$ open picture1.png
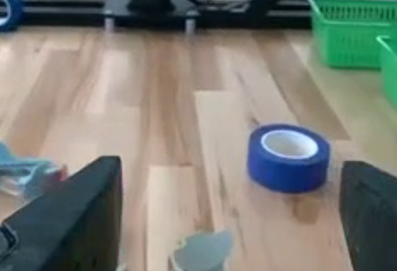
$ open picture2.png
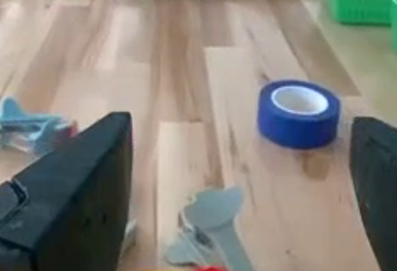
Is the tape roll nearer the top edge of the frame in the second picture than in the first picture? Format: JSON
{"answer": "yes"}

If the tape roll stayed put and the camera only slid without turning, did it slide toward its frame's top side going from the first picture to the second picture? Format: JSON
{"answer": "no"}

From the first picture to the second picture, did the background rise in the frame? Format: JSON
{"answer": "yes"}

